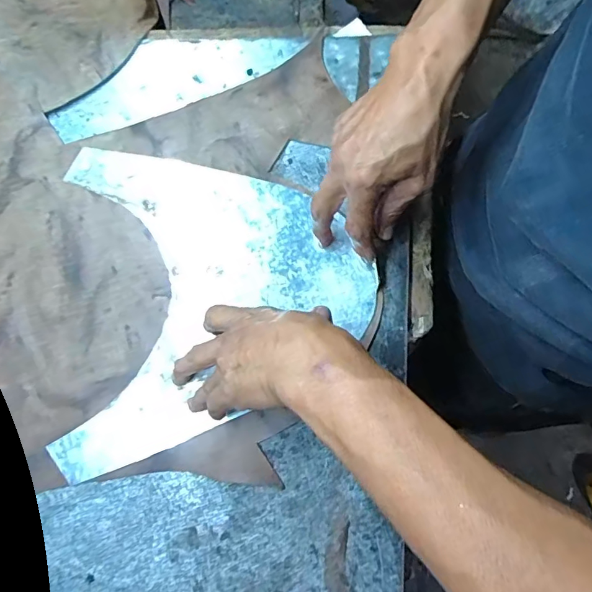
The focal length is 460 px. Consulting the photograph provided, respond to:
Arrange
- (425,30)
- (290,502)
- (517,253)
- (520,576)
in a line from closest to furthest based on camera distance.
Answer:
1. (520,576)
2. (425,30)
3. (517,253)
4. (290,502)

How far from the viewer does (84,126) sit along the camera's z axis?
46.6 cm

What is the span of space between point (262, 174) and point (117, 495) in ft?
1.025

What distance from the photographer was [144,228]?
1.437ft

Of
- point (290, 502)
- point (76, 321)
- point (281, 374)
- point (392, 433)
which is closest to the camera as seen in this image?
point (392, 433)

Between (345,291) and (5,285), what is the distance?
1.033 feet

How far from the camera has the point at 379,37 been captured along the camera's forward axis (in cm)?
45.6

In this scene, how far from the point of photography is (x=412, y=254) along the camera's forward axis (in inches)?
16.58

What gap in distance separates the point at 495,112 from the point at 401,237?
0.409 ft

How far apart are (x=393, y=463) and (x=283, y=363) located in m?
0.085

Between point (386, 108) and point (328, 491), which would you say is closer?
point (386, 108)

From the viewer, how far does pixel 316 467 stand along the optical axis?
37.9cm

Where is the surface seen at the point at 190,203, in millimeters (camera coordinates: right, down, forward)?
(-101, -89, 440)

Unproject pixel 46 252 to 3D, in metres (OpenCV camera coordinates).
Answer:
(-0.237, -0.041, 0.434)

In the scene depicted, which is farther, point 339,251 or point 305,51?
point 305,51

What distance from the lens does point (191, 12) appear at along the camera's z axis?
526 millimetres

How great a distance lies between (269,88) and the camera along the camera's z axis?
0.459 meters

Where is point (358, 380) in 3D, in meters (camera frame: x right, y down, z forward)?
(0.034, 0.045, 0.246)

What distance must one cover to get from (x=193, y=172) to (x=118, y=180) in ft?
0.244

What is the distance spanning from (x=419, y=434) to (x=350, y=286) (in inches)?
8.05

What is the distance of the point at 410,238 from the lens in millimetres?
414

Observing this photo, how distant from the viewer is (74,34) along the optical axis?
49.1cm

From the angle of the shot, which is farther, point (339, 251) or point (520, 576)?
point (339, 251)
